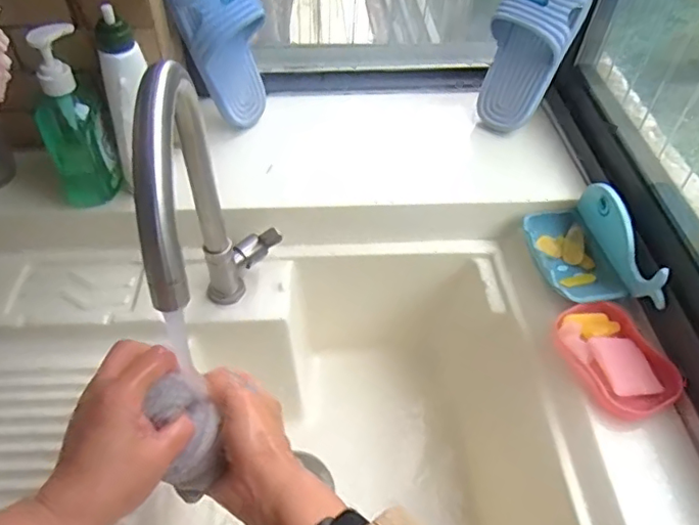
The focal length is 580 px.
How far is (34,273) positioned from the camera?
0.63m

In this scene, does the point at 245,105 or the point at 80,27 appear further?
the point at 245,105

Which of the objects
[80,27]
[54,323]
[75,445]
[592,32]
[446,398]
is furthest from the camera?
[446,398]

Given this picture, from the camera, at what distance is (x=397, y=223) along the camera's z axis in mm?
674

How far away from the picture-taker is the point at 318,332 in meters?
0.78

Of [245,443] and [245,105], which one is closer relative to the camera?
[245,443]

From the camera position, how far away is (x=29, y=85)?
2.008ft

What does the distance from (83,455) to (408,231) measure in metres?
0.43

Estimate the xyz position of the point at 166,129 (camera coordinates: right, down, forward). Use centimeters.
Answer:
(-11.0, -8.0, 33.8)

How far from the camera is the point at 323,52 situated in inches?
33.57

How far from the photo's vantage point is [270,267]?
636 millimetres

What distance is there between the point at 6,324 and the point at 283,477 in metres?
0.39

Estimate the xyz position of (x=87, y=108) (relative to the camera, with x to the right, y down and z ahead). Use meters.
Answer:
(-0.272, -0.159, 0.583)

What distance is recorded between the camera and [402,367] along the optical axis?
79.5cm

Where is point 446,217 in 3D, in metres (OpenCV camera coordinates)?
(0.113, -0.053, 0.674)

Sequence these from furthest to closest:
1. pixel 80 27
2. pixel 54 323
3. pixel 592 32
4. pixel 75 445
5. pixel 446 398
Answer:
pixel 446 398 > pixel 592 32 > pixel 54 323 > pixel 80 27 > pixel 75 445

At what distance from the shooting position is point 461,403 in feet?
2.57

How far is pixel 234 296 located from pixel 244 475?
0.822 feet

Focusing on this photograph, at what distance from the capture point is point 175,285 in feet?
1.14

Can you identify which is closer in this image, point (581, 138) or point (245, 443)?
point (245, 443)

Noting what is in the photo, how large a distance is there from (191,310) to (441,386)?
0.36 m

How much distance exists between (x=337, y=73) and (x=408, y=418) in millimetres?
486

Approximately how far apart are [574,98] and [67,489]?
68.4 centimetres
